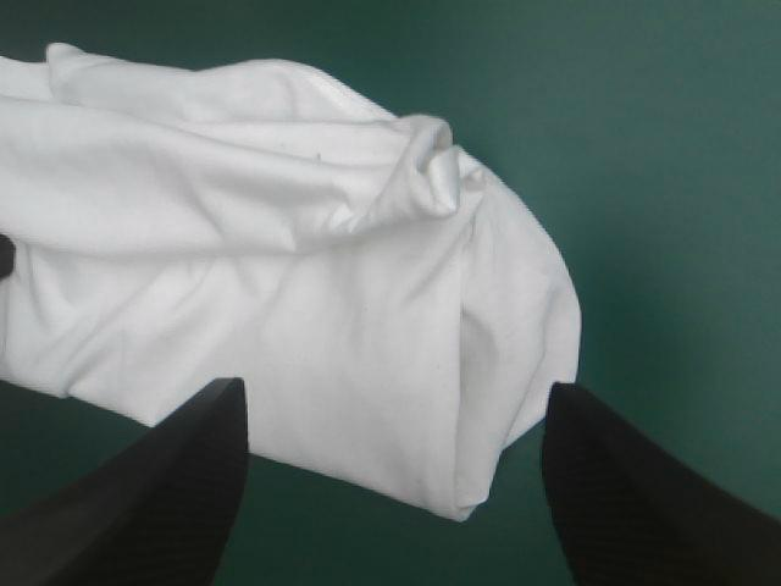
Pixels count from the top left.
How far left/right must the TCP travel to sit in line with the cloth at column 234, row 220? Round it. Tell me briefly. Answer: 6 centimetres to the left.
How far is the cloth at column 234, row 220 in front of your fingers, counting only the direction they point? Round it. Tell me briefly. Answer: 12 centimetres ahead.
